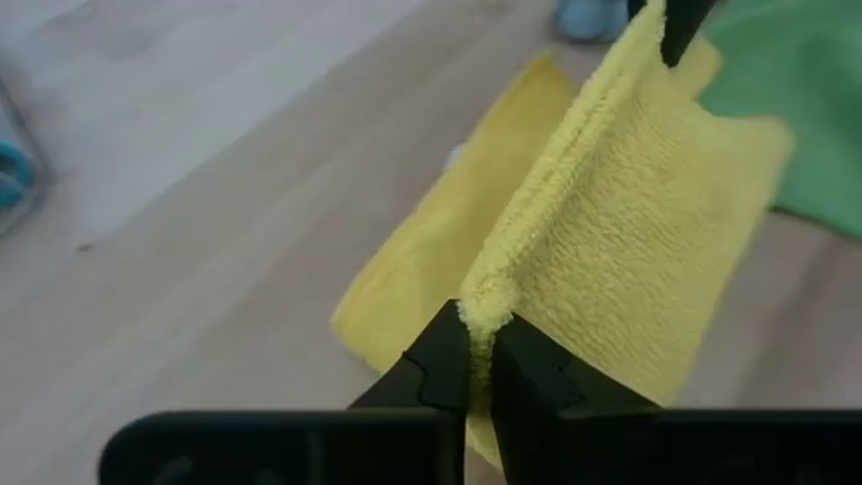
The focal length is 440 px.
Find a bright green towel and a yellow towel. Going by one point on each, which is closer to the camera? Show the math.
Bright green towel: pixel (788, 41), depth: about 18.0 cm
Yellow towel: pixel (579, 228), depth: about 11.3 cm
Comparison: 11.3 < 18.0
Answer: yellow towel
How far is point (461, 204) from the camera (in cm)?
16.9
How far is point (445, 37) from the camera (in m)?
0.23
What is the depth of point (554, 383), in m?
0.07
